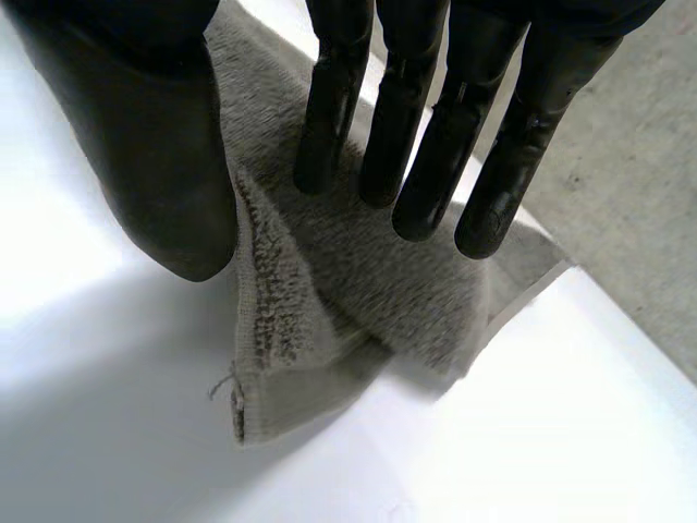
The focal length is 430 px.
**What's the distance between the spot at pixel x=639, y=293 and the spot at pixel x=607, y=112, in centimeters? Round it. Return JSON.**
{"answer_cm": 25}

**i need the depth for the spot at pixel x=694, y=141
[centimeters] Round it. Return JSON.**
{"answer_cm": 52}

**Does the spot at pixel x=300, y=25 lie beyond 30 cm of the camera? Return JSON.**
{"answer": true}

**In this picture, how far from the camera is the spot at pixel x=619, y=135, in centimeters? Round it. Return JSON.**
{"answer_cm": 56}

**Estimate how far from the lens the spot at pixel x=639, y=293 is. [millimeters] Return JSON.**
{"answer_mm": 577}

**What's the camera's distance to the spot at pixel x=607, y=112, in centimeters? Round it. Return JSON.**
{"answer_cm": 56}

